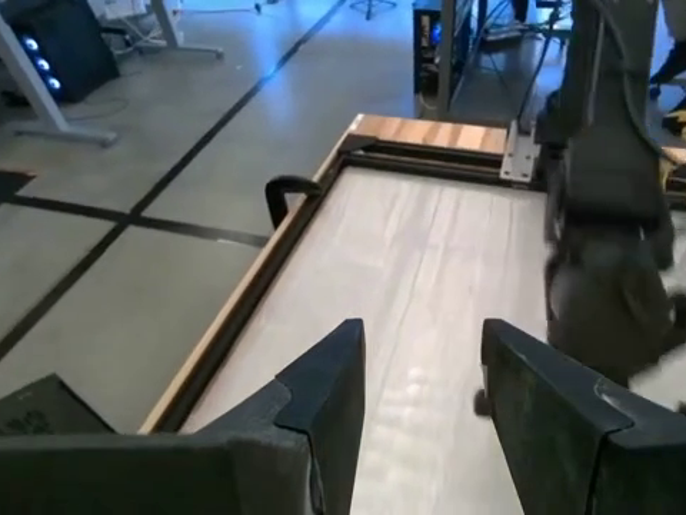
<question>I'd like to know which is nearer the camera: the surface at (528, 175) or the surface at (382, 427).</question>
<answer>The surface at (382, 427), by the look of it.</answer>
<question>Compute the depth of the surface at (25, 295) in camera coordinates.</question>
<answer>Estimated at 76.1 inches.</answer>
<question>How far does the surface at (287, 316) lie from the point of view of this shot?</question>
<answer>Roughly 24.8 inches.</answer>
